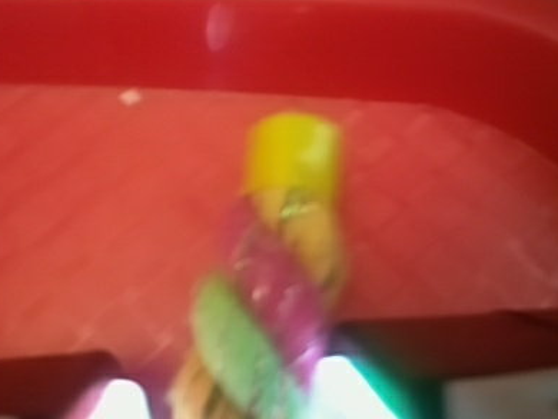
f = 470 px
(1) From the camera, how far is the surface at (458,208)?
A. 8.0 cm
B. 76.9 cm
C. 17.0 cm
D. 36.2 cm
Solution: A.
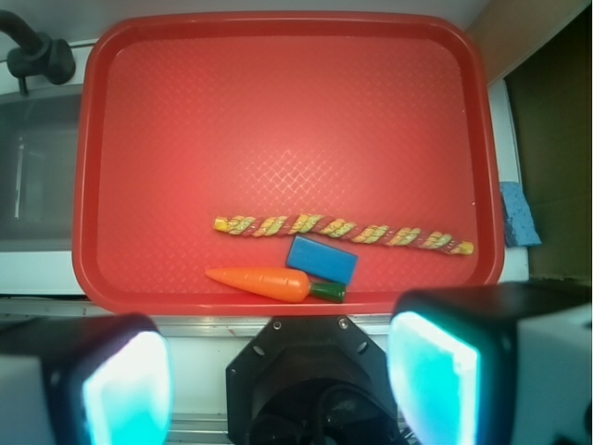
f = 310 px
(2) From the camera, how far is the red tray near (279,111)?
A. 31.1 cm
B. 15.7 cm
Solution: A.
